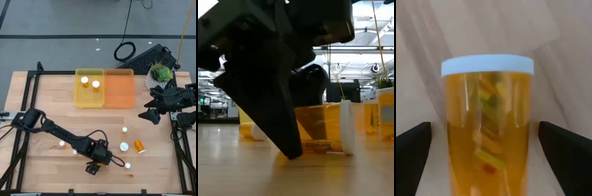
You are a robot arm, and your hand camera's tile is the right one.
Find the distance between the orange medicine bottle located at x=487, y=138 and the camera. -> approximately 82 mm
